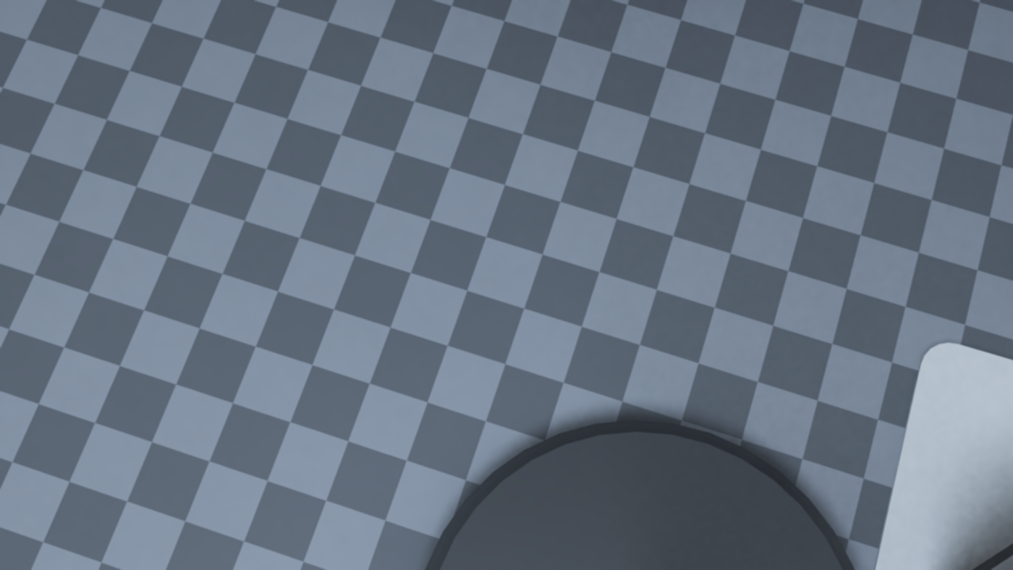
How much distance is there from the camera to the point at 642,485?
41.4cm

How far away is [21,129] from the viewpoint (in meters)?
0.477

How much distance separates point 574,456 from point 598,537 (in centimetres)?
2.8

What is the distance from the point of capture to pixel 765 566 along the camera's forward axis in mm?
406

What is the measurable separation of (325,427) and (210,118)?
0.130 metres

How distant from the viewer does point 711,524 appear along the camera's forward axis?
0.410 meters

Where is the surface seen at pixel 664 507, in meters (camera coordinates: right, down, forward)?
(0.052, 0.074, 0.412)

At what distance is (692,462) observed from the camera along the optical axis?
1.367 ft

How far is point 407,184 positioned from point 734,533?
0.572 feet

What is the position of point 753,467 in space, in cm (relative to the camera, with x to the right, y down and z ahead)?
(8.3, 6.1, 41.6)

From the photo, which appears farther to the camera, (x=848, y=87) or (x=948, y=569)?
(x=848, y=87)

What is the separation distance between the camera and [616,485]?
0.414 metres

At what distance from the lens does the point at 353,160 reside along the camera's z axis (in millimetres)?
472

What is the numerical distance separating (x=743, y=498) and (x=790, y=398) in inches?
1.92

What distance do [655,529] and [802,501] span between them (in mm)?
50

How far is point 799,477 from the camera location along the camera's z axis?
1.426ft

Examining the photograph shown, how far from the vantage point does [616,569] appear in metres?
0.406

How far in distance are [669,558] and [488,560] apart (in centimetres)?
5.9

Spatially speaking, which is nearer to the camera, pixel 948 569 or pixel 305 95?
pixel 948 569

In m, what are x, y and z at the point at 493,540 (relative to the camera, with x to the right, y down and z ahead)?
(-0.004, 0.084, 0.409)
